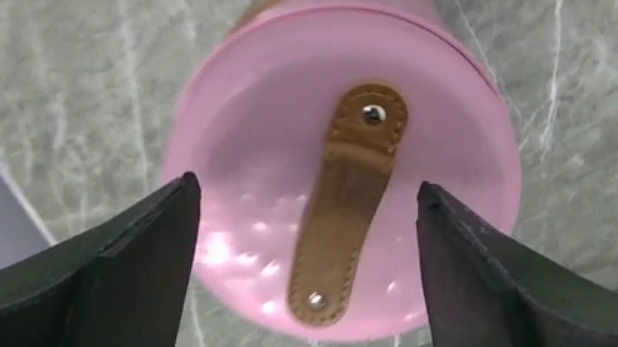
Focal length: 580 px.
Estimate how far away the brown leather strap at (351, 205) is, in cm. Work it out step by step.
Real size ≈ 1.8 cm
Edge pixels: (312, 193), (374, 213)
Apparent size = √((374 − 312)² + (213 − 193)²) = 65 px
Distance = focal length × real size / apparent size = 580 × 1.8 / 65 = 16.1 cm
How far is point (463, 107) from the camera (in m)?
0.155
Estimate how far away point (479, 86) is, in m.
0.158
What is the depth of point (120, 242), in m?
0.098
